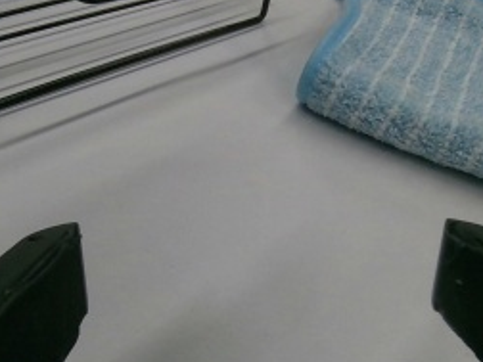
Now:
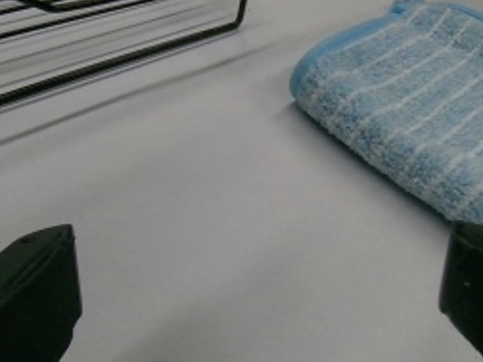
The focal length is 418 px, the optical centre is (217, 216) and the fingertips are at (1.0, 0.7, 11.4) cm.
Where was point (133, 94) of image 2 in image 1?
[161, 87]
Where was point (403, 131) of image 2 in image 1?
[427, 110]
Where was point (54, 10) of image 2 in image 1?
[92, 2]
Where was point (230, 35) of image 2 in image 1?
[254, 29]
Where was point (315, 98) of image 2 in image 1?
[334, 98]
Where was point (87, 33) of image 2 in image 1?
[118, 27]
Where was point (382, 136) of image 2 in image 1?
[415, 120]
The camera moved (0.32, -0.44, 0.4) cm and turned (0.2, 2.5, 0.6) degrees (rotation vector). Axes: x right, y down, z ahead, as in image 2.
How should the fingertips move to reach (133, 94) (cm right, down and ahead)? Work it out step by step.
Same point in image 1: (161, 87)
Lens distortion: small
With the camera's turn undone = (161, 87) rotated by (-0.2, -2.5, -0.6) degrees = (141, 88)
Shift in x = 141 − 133 = 8 px, too small to triangulate
Estimated depth ≈ 21.7 cm
Right of the camera = (x − centre x) × depth / focal length = (133 − 217) × 21.7 / 418 = -4.4 cm
Down from the camera = (y − centre y) × depth / focal length = (94 − 216) × 21.7 / 418 = -6.3 cm
From the fingertips = (right, down, depth) − fingertips = (-4.4, -6.3, 21.7) − (1.0, 0.7, 11.4) = (-5.4, -7.0, 10.3) cm
If I closed now, would that point be between the fingertips? no
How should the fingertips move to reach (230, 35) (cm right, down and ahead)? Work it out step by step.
Same point in image 1: (254, 29)
Lens distortion: small
With the camera's turn undone = (254, 29) rotated by (-0.2, -2.5, -0.6) degrees = (234, 31)
Shift in x = 234 − 230 = 4 px, too small to triangulate
Estimated depth ≈ 26.0 cm
Right of the camera ≈ 0.9 cm
Down from the camera ≈ -11.4 cm
From the fingertips = (right, down, depth) − fingertips = (0.9, -11.4, 26.0) − (1.0, 0.7, 11.4) = (-0.1, -12.1, 14.6) cm
If I closed now, would that point be between the fingertips? no
